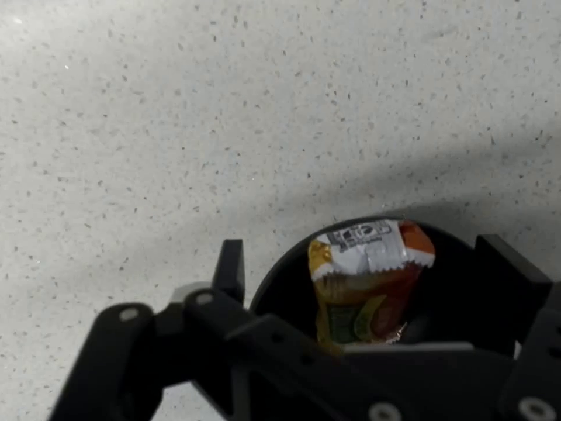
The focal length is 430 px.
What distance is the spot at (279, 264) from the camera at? About 17.8 centimeters.
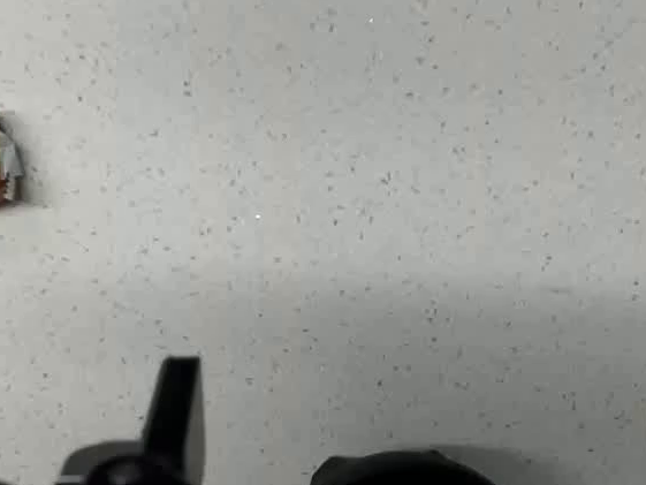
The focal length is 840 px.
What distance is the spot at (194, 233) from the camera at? About 39.6 centimeters.
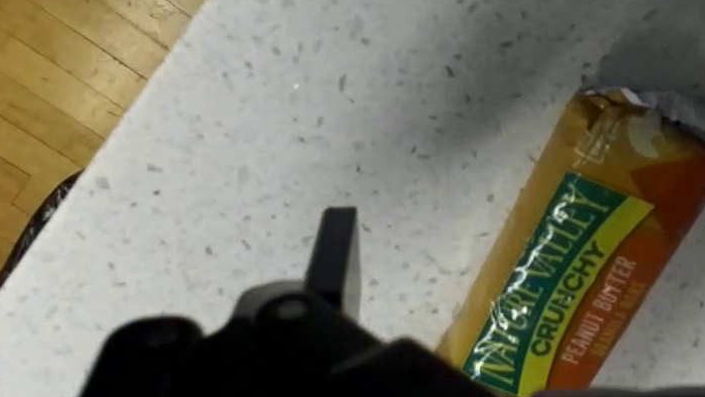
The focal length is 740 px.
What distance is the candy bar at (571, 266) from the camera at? About 18.9 centimeters.
